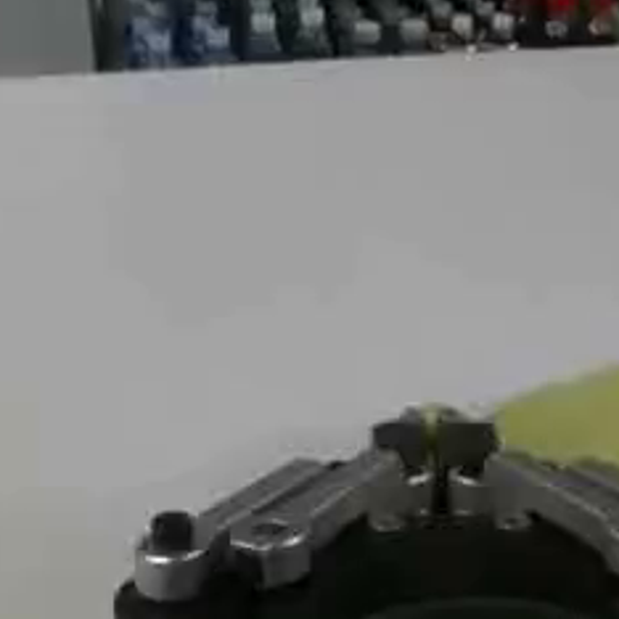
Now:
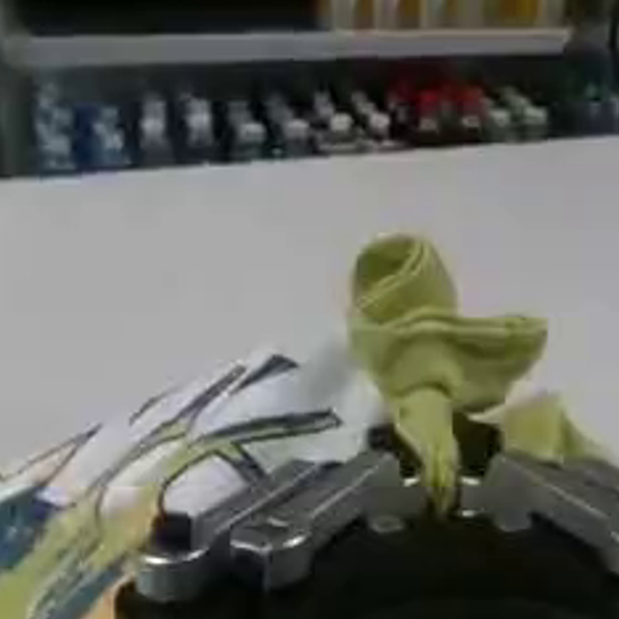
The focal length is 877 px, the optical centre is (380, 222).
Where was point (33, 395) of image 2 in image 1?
[472, 350]
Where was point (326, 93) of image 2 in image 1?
out of view
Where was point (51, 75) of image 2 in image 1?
out of view
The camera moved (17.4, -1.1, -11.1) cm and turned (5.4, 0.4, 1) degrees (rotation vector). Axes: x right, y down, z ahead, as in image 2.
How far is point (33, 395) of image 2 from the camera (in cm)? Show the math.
Same point in image 1: (472, 350)
Lens distortion: small
Without the rotation = (472, 350) rotated by (-5.4, -0.4, -1) degrees = (470, 434)
Disparity in x = 470 - 33 = 437 px
Pixels from centre = 470 - 380 = 90 px
Depth = (focal length · move right - pixels from centre · move ahead) / disparity = (877 · 17.4 - 90 · (-11.1)) / 437 = (15259.8 - (-999)) / 437 = 16258.8 / 437 = 37.2 cm
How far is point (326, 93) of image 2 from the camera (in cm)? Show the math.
Same point in image 1: out of view, so can't triangulate
Depth ≈ 158.2 cm
